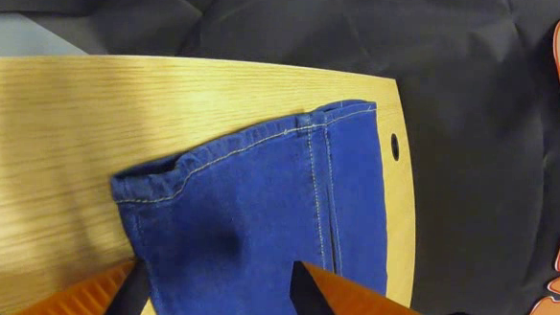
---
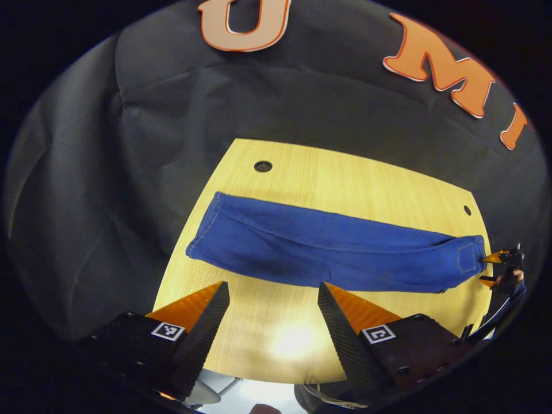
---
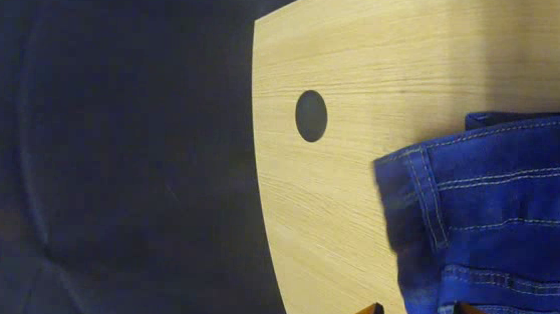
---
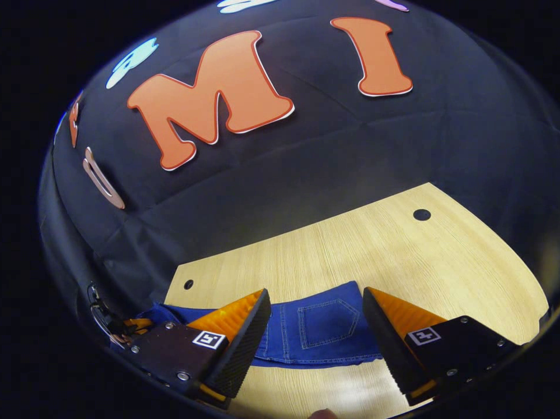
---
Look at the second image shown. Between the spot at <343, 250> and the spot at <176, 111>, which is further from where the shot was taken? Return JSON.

{"value": "spot at <176, 111>"}

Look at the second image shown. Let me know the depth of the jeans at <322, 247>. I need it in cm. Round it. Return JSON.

{"value_cm": 39}

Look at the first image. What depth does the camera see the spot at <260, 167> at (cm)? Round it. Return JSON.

{"value_cm": 22}

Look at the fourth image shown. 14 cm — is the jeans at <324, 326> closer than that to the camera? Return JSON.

{"value": false}

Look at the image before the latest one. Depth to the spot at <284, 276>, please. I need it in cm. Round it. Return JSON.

{"value_cm": 44}

